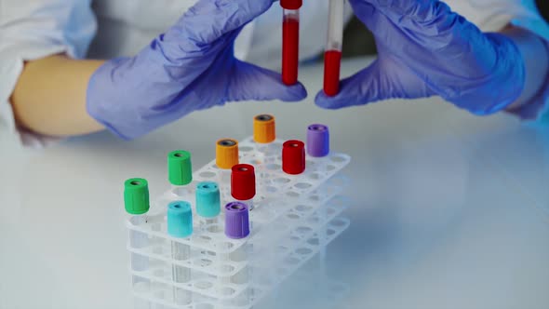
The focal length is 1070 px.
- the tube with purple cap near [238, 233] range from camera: 28.5 in.
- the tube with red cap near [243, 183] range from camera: 29.8 in.
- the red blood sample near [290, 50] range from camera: 34.7 in.
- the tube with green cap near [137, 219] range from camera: 29.6 in.
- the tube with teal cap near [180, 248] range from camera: 29.0 in.
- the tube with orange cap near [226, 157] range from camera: 31.7 in.
